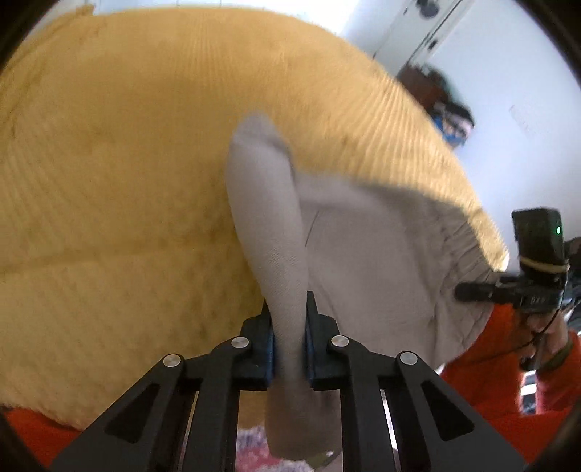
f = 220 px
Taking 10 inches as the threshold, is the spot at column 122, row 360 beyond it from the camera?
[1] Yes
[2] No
2

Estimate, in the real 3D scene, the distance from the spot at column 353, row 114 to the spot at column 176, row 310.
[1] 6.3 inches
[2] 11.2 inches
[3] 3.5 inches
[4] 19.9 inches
4

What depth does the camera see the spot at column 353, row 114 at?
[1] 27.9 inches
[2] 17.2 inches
2

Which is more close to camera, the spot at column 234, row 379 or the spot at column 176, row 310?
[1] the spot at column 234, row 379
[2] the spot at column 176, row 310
1

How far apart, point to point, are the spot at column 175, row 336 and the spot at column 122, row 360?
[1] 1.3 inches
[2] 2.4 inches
2

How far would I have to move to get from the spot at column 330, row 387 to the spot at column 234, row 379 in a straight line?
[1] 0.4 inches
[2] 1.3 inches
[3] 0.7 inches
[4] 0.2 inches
2

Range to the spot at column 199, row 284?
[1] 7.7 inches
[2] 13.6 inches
1

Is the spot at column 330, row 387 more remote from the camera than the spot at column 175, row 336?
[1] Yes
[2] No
2

